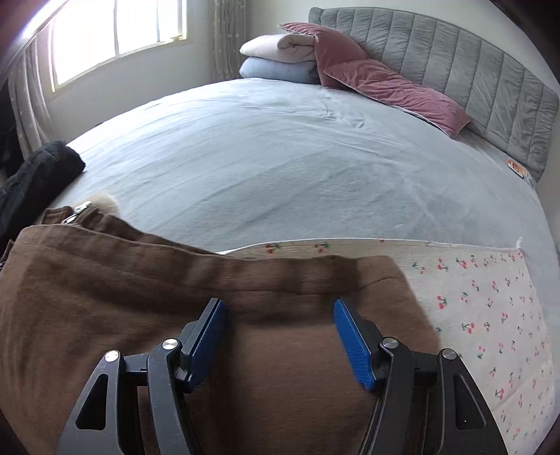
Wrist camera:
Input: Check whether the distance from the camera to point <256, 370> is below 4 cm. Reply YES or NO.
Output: NO
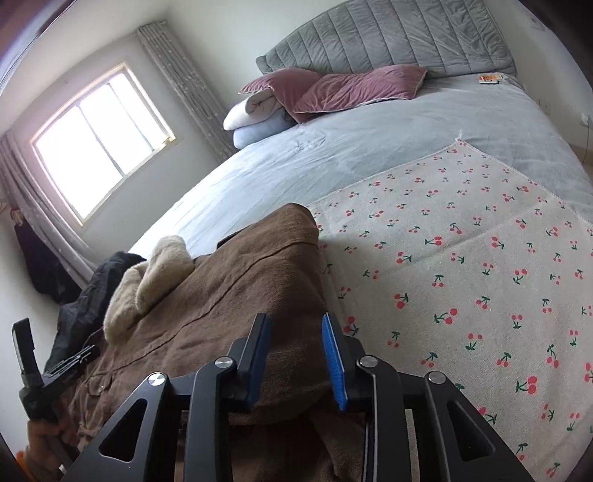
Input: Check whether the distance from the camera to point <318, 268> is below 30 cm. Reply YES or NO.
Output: YES
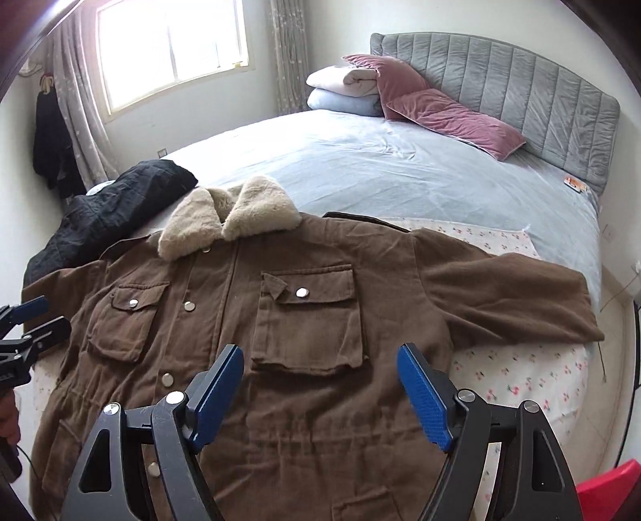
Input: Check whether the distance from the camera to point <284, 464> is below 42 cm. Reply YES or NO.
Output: YES
